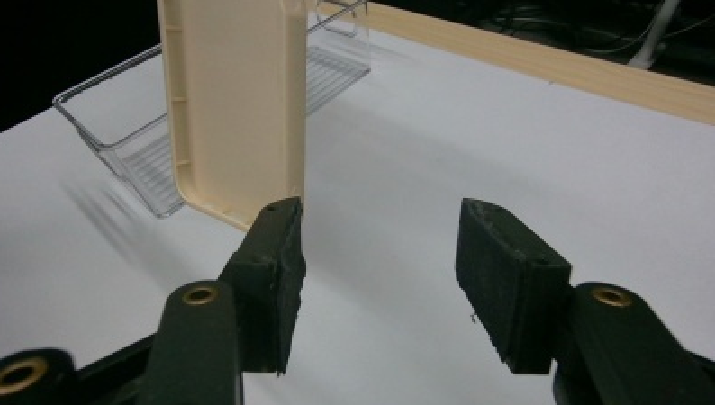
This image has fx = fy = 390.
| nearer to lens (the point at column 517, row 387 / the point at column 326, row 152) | point at column 517, row 387 |
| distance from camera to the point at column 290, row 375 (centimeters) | 20.9 |
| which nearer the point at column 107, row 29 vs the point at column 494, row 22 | point at column 107, row 29 |
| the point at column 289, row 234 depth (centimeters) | 8.4 |
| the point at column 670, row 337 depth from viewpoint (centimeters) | 5.8 |
